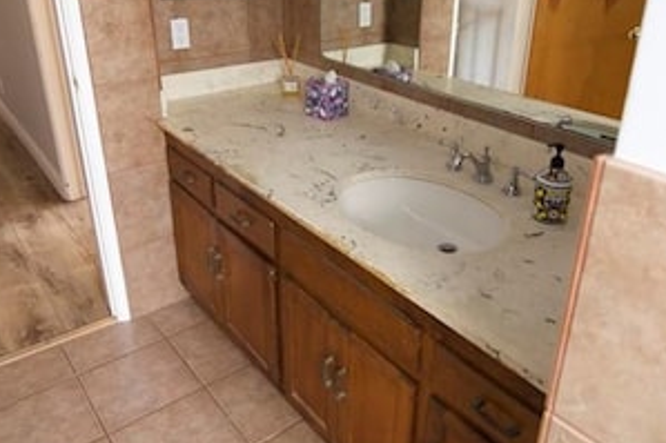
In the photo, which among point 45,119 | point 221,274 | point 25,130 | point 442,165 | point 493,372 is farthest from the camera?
point 25,130

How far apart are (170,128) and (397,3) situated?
2.90 ft

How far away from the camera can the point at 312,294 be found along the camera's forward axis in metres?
1.58

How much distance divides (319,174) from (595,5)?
33.2 inches

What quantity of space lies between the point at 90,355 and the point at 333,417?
3.44ft

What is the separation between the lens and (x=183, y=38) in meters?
2.15

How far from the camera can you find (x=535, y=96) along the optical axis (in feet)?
5.15

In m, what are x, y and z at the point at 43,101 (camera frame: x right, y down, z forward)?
(-1.57, -0.67, 3.22)

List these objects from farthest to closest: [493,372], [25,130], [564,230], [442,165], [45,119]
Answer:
1. [25,130]
2. [45,119]
3. [442,165]
4. [564,230]
5. [493,372]

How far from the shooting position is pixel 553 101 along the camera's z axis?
60.1 inches

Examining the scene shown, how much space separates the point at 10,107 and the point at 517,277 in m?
4.16

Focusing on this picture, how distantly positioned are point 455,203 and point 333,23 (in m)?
0.91

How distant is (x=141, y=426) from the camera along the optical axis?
1964 millimetres

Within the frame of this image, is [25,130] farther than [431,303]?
Yes

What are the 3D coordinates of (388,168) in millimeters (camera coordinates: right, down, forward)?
(169, -165, 1730)

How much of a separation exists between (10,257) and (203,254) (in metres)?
1.27

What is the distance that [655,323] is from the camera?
23.2 inches

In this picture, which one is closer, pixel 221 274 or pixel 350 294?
pixel 350 294

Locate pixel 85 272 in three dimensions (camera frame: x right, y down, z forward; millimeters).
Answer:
(-1103, 214, 2732)

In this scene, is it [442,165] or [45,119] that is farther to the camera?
[45,119]

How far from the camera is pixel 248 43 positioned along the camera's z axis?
7.59 ft

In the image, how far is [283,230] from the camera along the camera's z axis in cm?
161

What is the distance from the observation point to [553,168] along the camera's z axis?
1.39m
